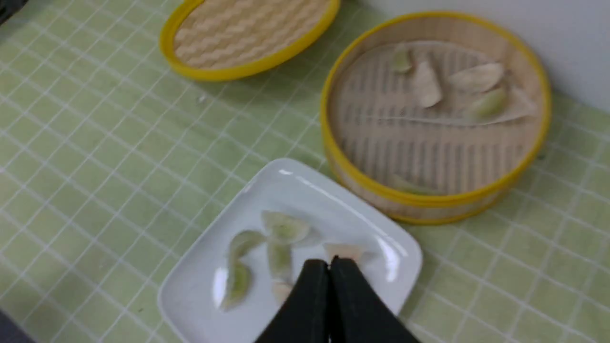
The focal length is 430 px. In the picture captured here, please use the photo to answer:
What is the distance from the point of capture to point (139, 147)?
563 mm

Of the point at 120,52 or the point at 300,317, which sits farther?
the point at 120,52

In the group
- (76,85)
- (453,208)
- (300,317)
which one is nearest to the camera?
(300,317)

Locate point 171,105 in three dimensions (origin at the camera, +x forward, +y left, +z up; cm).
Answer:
(58.2, 17.9, 9.5)

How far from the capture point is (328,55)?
1.983 ft

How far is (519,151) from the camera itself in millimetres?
484

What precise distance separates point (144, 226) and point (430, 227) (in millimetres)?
343

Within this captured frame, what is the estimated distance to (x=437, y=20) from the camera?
1.765ft

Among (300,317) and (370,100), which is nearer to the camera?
(300,317)

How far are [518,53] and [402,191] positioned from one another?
0.217 meters

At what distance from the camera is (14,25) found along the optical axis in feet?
2.205

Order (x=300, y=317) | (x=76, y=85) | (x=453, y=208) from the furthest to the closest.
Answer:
1. (x=76, y=85)
2. (x=453, y=208)
3. (x=300, y=317)

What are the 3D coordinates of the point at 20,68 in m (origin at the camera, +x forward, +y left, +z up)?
(0.630, 0.414, 0.157)

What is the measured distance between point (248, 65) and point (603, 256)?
46.3 cm

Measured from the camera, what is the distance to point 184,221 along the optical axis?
0.524 metres

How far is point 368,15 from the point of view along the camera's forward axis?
624 mm

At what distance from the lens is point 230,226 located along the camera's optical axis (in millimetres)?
510

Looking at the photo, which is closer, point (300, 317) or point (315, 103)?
point (300, 317)

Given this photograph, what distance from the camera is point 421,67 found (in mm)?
538

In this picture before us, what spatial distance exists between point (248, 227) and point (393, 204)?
6.75 inches

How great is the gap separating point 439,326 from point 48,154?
0.532 metres

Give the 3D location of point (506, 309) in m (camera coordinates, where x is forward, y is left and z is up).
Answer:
(0.471, -0.218, -0.146)

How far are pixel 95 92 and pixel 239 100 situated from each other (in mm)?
204
